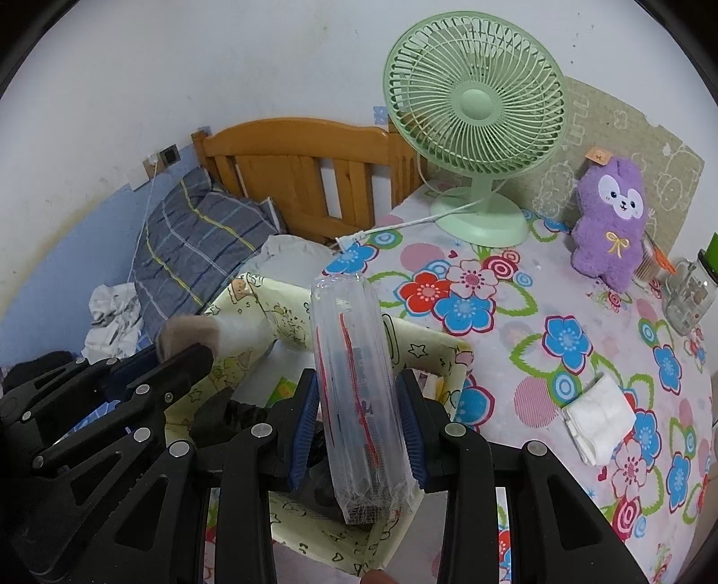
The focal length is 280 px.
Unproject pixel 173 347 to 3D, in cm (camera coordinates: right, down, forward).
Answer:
(-9.4, 2.0, 11.8)

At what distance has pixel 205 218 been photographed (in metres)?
0.769

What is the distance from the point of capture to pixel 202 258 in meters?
0.700

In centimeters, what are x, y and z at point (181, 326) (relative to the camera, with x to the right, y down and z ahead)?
(-9.2, 1.0, 12.4)

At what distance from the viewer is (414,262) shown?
1.185 ft

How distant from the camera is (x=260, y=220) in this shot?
0.788 m

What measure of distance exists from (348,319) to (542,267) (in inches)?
14.26

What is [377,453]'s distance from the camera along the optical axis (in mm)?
92

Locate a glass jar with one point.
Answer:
[691, 292]

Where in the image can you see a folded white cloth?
(601, 418)

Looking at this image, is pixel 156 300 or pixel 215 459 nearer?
pixel 215 459

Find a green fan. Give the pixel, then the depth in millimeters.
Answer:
[476,99], 197 millimeters

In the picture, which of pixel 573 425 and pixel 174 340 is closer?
pixel 174 340

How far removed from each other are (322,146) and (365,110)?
14.4 cm

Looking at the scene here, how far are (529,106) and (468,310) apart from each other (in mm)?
242

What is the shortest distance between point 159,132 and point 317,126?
78.2 centimetres

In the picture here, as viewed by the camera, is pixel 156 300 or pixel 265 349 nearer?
pixel 265 349

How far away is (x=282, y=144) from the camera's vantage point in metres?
0.646

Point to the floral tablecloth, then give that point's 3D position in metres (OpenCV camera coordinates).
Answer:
[539,288], at (0.243, -0.026, 0.312)

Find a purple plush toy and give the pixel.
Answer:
[610, 225]

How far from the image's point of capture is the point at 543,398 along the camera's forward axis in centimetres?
22.0

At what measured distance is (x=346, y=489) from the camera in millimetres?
94
